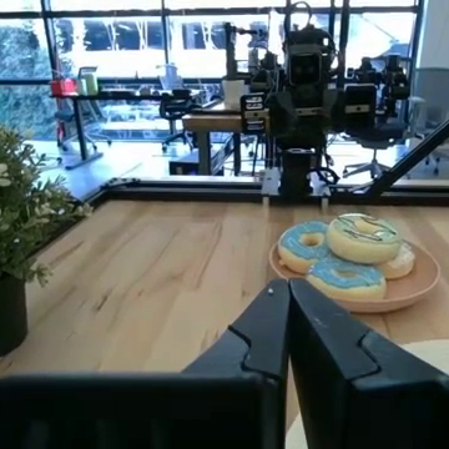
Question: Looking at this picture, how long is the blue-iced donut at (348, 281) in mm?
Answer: Maybe 78 mm.

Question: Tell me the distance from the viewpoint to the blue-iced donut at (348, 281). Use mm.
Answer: Close to 407 mm.

